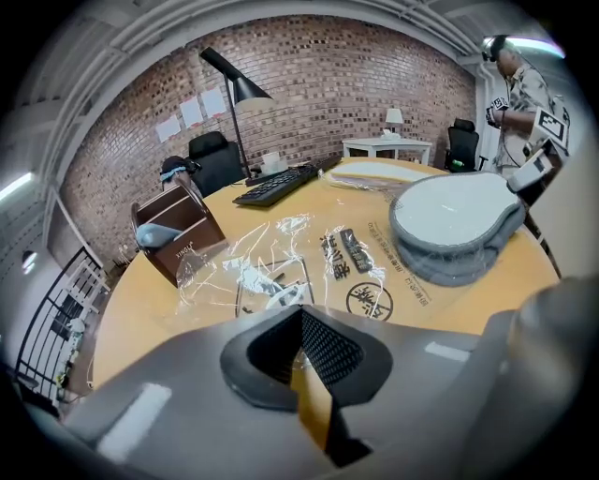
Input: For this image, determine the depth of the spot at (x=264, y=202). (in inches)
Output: Close to 10.7in.
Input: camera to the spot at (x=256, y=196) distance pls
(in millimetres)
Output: Around 282mm.
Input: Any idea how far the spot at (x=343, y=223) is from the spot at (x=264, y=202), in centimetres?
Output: It comes to 16.2cm.
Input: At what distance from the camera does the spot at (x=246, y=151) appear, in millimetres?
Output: I'd estimate 1338mm.
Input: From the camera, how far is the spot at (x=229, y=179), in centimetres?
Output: Estimated at 113.3cm.
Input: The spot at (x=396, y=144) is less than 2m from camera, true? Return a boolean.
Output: True
